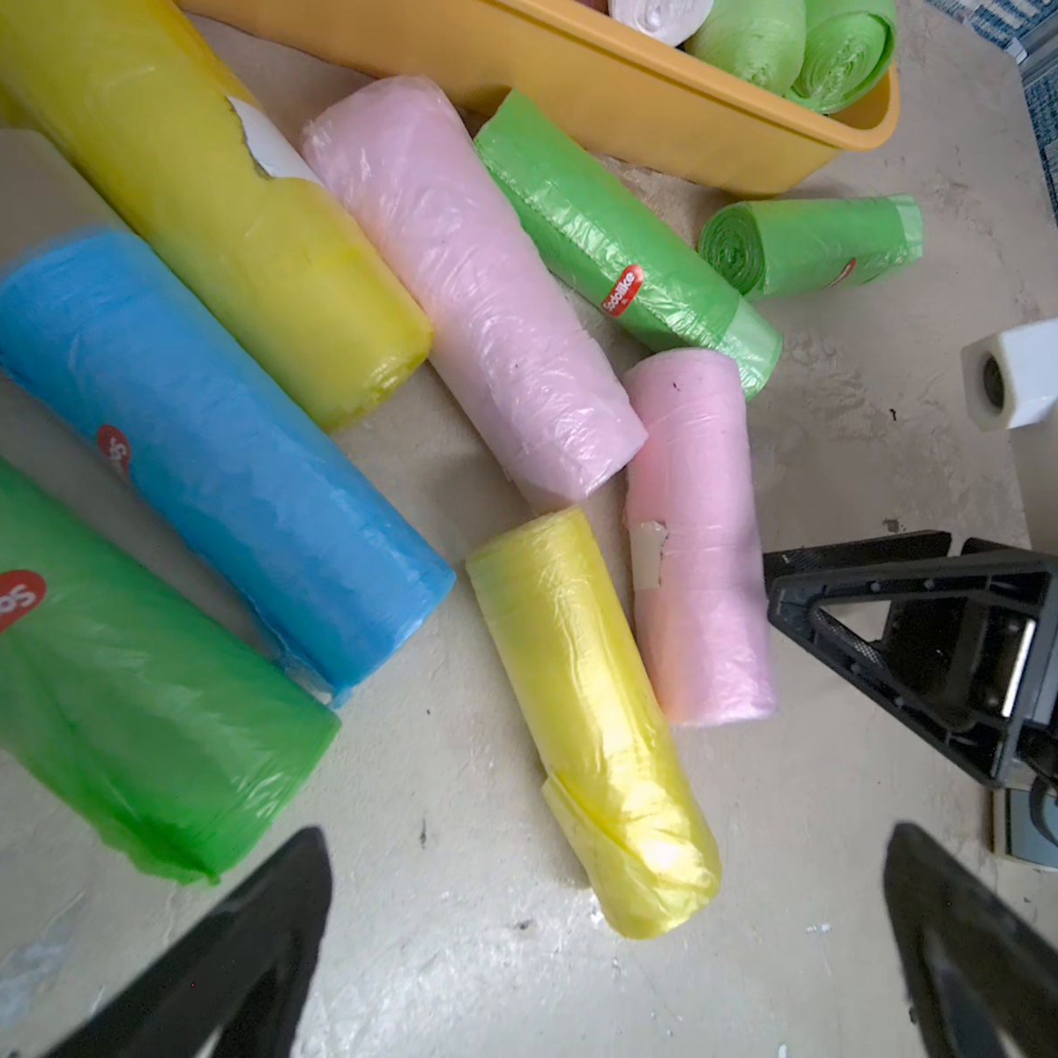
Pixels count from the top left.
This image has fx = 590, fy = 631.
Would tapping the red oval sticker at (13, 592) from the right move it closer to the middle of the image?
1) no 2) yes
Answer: 1) no
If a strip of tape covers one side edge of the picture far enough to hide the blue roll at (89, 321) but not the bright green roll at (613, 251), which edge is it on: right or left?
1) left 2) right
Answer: 1) left
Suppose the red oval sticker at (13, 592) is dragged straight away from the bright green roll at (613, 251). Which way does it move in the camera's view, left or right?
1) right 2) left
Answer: 2) left
